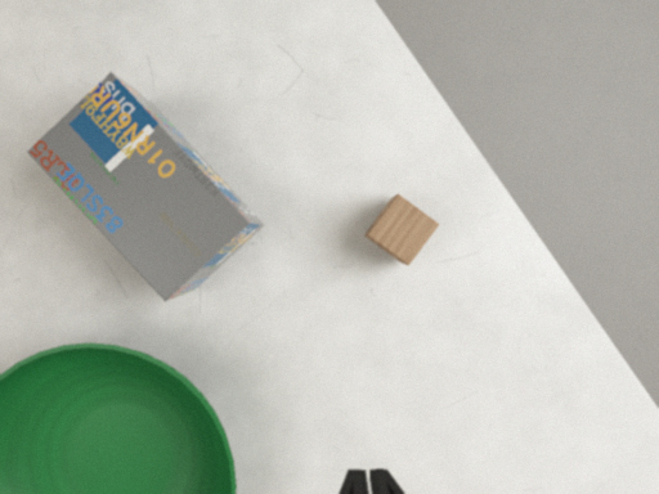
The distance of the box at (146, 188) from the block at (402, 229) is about 6.1 inches.
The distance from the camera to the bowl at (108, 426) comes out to 12.1 inches.
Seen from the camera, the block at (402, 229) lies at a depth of 10.7 inches.
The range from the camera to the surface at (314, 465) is 12.2 inches.
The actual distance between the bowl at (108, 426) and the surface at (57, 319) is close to 3.3 inches.
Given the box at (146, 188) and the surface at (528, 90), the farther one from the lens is the surface at (528, 90).
